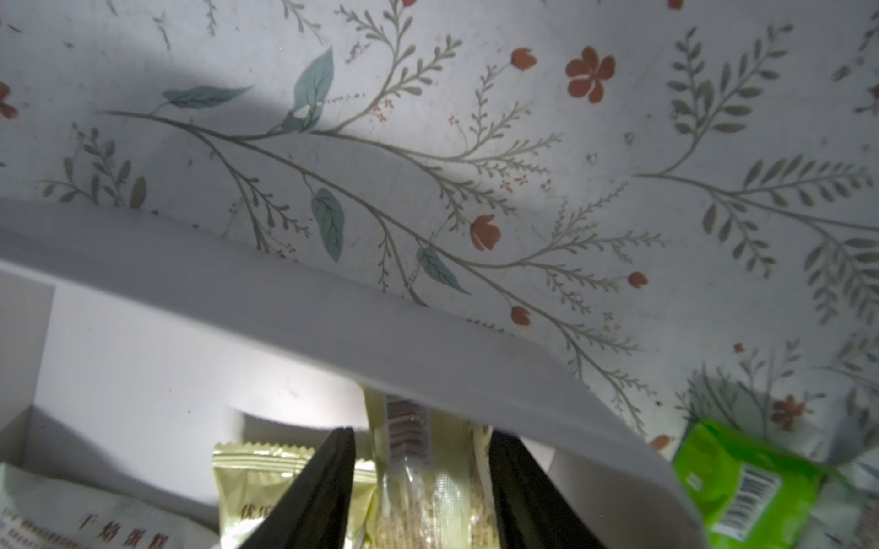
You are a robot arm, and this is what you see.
Q: Starting at the white cookie packet at column 59, row 523 and applying the offset to the pale yellow packet at column 254, row 470 twice, on which side of the pale yellow packet at column 254, row 470 do you land, right or left?
A: right
Q: If this photo were flipped vertically, top to bottom, would the pale yellow packet at column 254, row 470 be on the right or left side of the white cookie packet at column 59, row 523?
A: right
